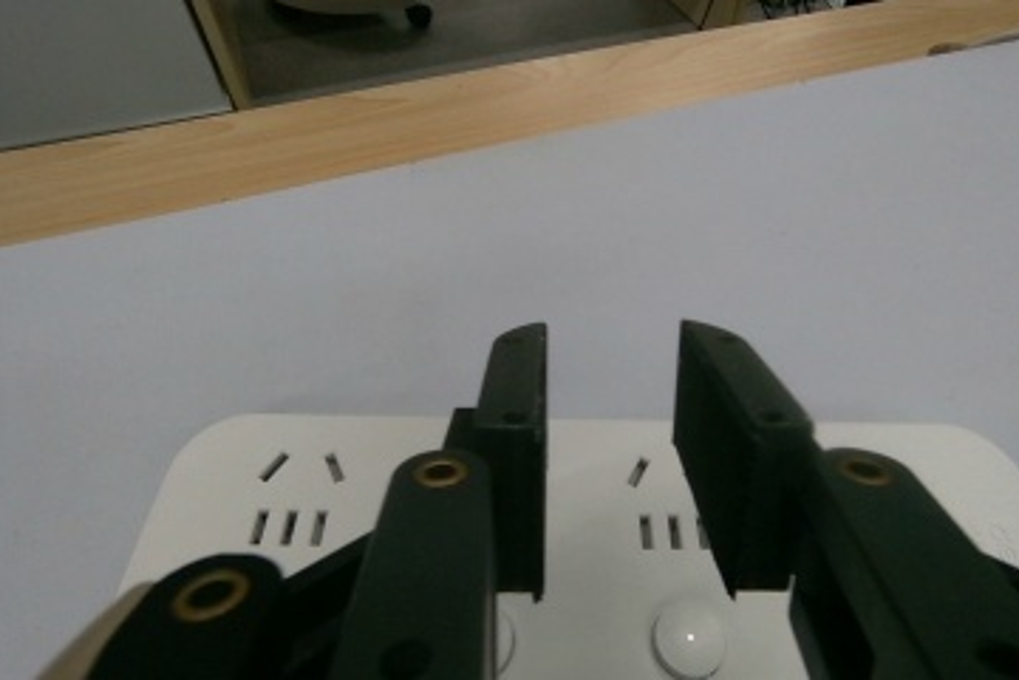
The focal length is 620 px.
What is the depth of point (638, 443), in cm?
14.8
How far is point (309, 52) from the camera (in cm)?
149.2
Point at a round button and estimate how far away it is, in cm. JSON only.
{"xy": [689, 636], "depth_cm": 12.1}
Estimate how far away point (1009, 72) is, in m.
0.326
